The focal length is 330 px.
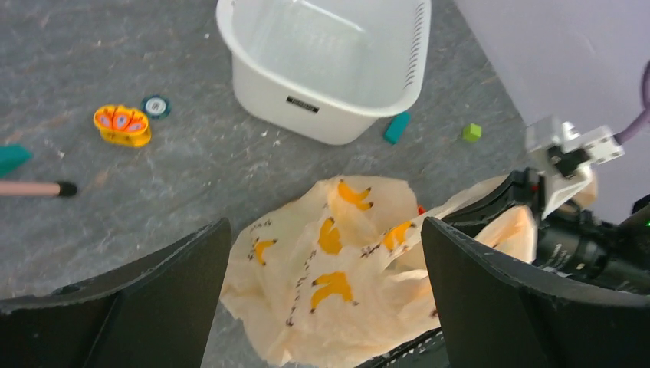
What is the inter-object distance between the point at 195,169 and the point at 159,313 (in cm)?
41.6

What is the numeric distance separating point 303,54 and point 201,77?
187 mm

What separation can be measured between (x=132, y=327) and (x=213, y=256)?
0.051 metres

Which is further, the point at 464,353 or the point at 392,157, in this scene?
the point at 392,157

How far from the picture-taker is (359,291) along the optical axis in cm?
25.3

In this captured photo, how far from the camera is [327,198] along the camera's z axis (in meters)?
0.432

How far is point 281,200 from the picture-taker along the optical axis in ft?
1.636

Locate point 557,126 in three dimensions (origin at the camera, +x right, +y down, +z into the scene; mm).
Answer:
(185, -48, 268)

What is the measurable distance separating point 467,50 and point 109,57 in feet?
2.384

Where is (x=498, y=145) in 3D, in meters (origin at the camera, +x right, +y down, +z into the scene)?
(0.358, -0.086, 0.704)

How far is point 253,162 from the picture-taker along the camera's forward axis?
0.505 metres

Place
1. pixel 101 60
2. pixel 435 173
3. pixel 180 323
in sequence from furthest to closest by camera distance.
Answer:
pixel 435 173 → pixel 101 60 → pixel 180 323

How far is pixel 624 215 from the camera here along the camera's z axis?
67.3 cm

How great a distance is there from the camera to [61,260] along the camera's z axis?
1.257 ft

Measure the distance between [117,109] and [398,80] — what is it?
0.397 m

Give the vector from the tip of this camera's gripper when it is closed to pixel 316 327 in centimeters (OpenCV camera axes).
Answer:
(-0.9, 9.3, 10.9)

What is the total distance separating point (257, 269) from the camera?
0.361 meters

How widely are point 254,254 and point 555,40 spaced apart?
2.493 ft

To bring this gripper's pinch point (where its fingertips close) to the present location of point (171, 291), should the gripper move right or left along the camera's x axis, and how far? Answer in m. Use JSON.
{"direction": "left", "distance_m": 0.043}

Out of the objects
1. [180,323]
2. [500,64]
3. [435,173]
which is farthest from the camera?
[500,64]

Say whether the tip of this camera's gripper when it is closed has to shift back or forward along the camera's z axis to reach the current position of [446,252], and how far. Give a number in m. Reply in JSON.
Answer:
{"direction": "back", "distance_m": 0.029}

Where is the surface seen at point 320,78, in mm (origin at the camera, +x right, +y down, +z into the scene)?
(-19, -194, 601)

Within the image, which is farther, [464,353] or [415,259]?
[415,259]

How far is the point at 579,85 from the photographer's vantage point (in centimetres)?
68.3

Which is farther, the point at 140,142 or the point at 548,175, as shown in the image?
the point at 140,142

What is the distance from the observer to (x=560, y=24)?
0.687 m

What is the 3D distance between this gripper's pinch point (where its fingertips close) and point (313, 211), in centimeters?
27.3
